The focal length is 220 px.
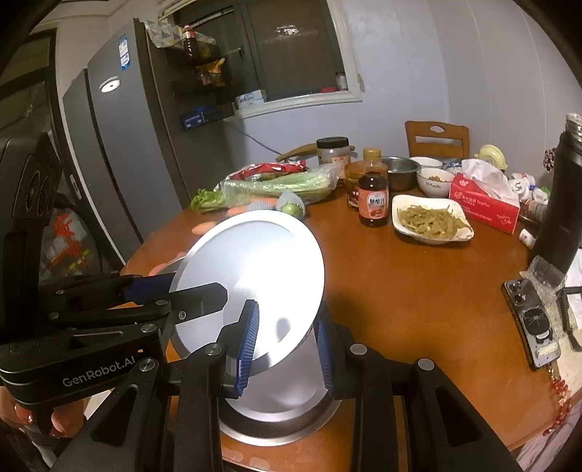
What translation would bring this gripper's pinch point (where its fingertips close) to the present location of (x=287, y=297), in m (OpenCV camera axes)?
(-0.001, -0.003, 0.020)

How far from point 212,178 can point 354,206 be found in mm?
1050

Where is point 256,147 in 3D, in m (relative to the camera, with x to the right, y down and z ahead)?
(-0.206, -0.694, 1.425)

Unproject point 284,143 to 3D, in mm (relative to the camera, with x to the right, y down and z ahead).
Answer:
(-18, -701, 1391)

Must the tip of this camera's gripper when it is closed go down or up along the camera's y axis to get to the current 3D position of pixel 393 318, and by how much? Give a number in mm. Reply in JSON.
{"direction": "down", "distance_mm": 52}

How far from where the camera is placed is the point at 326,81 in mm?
1108

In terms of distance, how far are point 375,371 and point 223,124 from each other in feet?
5.33

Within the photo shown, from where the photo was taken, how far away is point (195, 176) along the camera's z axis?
110.4 cm

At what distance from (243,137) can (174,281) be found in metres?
1.49

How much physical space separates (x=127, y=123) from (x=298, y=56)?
1.10 metres

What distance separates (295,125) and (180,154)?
74.9 cm

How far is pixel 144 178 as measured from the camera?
0.94 m

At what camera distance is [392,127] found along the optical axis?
1.16 m

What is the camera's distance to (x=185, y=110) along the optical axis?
93.7 cm

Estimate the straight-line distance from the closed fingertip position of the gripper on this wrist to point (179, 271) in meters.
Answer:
0.08

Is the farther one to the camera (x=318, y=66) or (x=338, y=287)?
(x=318, y=66)

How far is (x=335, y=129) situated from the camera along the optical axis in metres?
1.26

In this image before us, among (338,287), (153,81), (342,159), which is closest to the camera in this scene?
(338,287)

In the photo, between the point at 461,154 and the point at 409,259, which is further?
the point at 461,154

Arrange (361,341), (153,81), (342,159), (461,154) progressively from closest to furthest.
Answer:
(361,341)
(342,159)
(153,81)
(461,154)

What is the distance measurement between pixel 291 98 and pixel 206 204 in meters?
1.04

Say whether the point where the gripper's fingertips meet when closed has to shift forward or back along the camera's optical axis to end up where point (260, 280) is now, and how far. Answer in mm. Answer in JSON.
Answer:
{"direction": "forward", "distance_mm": 33}

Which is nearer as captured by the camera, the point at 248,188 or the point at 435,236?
the point at 435,236

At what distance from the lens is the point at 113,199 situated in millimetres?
1094

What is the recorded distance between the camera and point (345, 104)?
1.15 meters

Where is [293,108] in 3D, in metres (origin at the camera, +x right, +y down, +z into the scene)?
(0.038, -0.891, 1.228)

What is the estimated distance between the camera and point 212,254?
0.16 metres
